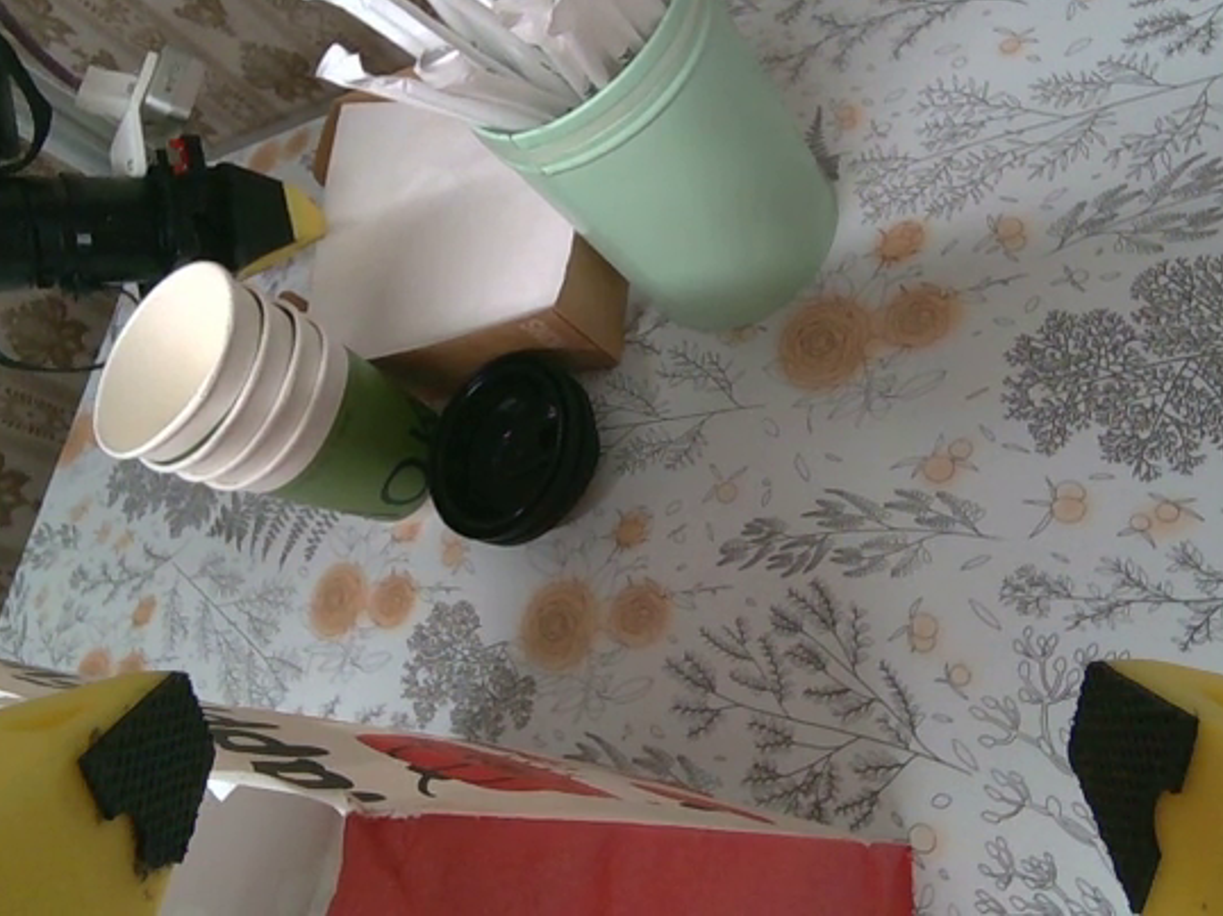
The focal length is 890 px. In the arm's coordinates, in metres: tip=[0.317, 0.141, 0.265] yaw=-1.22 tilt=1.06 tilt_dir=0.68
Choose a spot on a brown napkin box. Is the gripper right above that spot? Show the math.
Brown napkin box: at (580, 307)
Spot straight below the gripper: (1040, 817)
Error right in the image ≈ -0.147 m
Error up in the image ≈ 0.222 m
Image right, in the arm's axes = (cos(yaw), sin(yaw)) = (cos(-1.22), sin(-1.22)) = (0.344, -0.939)
Image up, in the arm's axes = (-sin(yaw), cos(yaw)) = (0.939, 0.344)
Move = error right × image right + error up × image up = -0.147 × (0.344, -0.939) + 0.222 × (0.939, 0.344) = (0.158, 0.214) m
Target = tip + move = (0.317, 0.141) + (0.158, 0.214) = (0.475, 0.355) m
Length of the move = √(0.158² + 0.214²) = 0.266 m
Lined up (within 0.02 m)? 0.266 ≥ 0.02, so no
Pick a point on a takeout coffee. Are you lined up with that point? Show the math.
Takeout coffee: at (512, 446)
Spot straight below the gripper: (1040, 817)
Error right in the image ≈ -0.199 m
Error up in the image ≈ 0.172 m
Image right, in the arm's axes = (cos(yaw), sin(yaw)) = (cos(-1.22), sin(-1.22)) = (0.344, -0.939)
Image up, in the arm's axes = (-sin(yaw), cos(yaw)) = (0.939, 0.344)
Move = error right × image right + error up × image up = -0.199 × (0.344, -0.939) + 0.172 × (0.939, 0.344) = (0.093, 0.246) m
Target = tip + move = (0.317, 0.141) + (0.093, 0.246) = (0.410, 0.387) m
Length of the move = √(0.093² + 0.246²) = 0.263 m
Lined up (within 0.02 m)? 0.263 ≥ 0.02, so no
